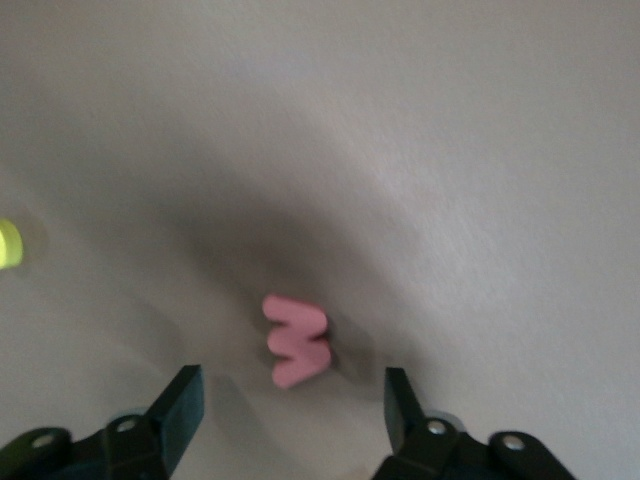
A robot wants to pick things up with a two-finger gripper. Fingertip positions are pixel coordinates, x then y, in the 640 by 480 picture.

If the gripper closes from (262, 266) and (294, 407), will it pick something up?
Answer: Yes

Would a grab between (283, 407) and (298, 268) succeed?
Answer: Yes

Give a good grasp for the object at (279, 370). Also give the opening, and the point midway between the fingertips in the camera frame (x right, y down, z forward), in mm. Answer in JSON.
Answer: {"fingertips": [[243, 340], [356, 333]], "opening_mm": 46, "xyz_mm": [-9, 39, 157]}

